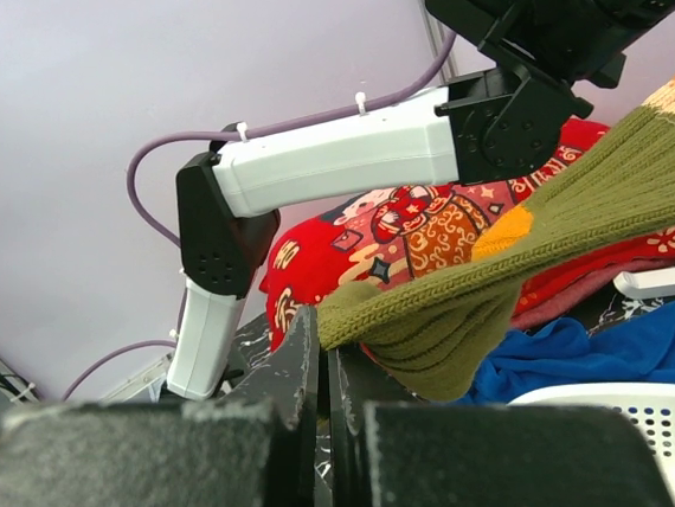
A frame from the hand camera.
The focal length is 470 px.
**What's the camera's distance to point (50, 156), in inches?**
28 in

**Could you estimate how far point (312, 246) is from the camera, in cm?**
70 cm

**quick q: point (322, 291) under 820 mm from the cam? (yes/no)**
yes

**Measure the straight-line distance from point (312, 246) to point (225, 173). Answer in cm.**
36 cm

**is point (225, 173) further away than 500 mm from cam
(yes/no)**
no

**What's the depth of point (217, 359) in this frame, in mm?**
505 mm

